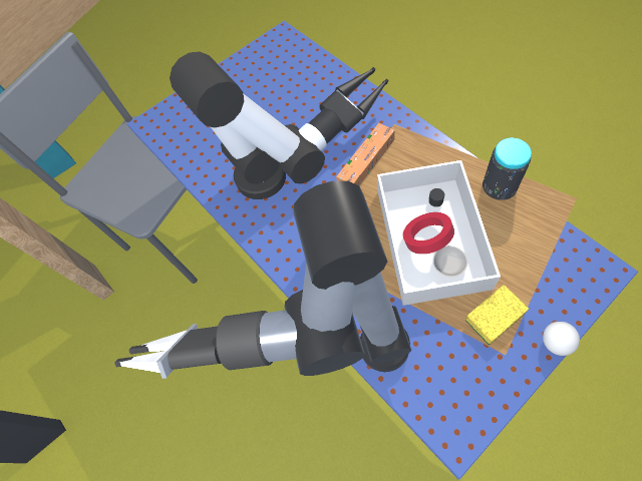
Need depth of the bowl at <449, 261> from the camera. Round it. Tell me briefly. The camera sees the bowl at <449, 261> at a depth of 40 inches.
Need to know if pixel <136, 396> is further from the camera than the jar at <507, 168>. yes
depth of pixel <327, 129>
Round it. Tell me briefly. Relative to the camera, pixel <327, 129> sits at a depth of 43 inches.
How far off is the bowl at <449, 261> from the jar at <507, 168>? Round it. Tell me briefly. The jar at <507, 168> and the bowl at <449, 261> are 9 inches apart.
